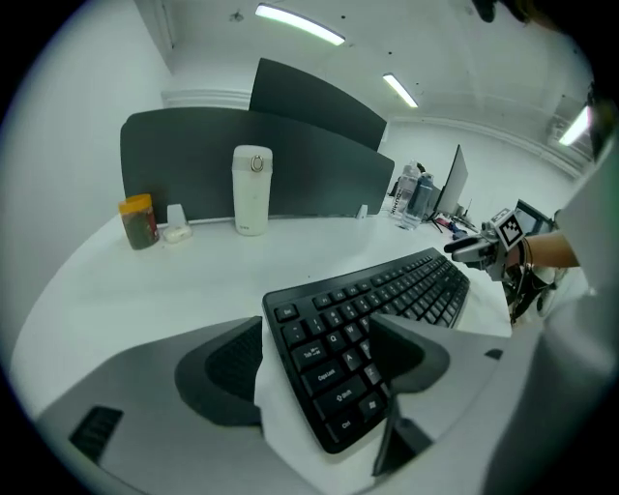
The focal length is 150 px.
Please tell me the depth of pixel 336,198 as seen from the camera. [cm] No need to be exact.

Close to 45 cm.

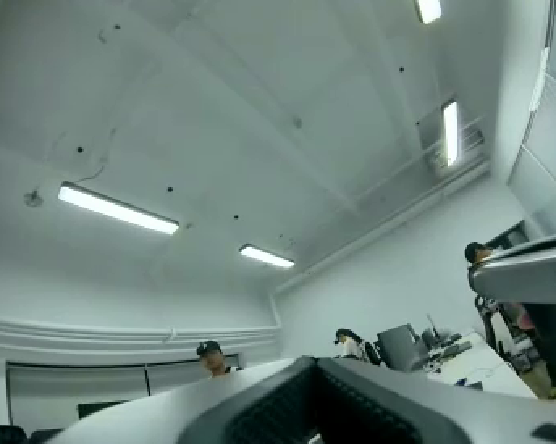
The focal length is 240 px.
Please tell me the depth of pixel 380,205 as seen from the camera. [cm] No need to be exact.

Close to 412 cm.

